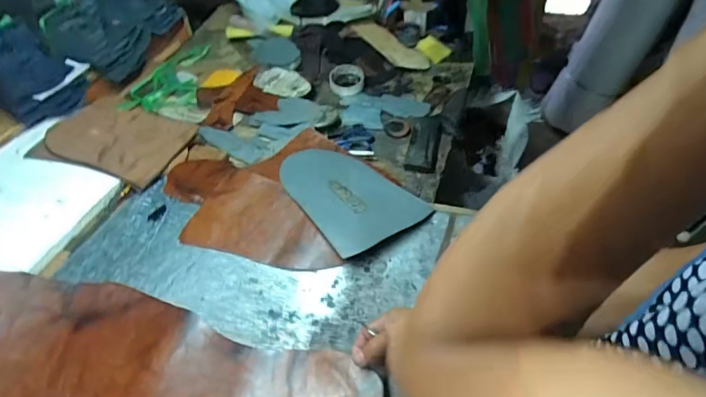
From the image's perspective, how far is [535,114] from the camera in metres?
1.112

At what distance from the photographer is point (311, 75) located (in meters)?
1.133

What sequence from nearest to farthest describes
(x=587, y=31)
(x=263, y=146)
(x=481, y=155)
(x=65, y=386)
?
1. (x=65, y=386)
2. (x=263, y=146)
3. (x=481, y=155)
4. (x=587, y=31)

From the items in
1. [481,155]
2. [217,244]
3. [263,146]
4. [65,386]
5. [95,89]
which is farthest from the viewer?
[481,155]

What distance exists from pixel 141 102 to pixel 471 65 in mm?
824

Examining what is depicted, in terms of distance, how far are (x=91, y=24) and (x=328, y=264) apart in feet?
2.845

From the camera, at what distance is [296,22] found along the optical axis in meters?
1.277

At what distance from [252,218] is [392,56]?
613mm

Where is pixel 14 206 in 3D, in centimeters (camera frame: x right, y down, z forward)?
(-61.2, 1.4, 77.2)

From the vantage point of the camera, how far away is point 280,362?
0.542 meters

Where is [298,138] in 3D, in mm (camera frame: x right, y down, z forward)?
(-111, -121, 862)

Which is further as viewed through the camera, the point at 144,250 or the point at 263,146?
the point at 263,146

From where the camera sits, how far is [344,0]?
1.262m

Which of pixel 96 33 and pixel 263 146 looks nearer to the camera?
pixel 263 146

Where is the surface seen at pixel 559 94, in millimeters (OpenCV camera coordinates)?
(998, -503, 2058)

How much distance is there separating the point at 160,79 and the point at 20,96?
1.028 ft

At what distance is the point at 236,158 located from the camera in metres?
0.867

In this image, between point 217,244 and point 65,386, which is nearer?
point 65,386

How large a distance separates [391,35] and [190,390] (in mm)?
997

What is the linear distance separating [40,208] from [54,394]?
1.227 ft

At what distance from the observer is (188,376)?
0.534 m

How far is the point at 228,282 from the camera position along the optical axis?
636mm

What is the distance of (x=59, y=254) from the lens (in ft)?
2.340
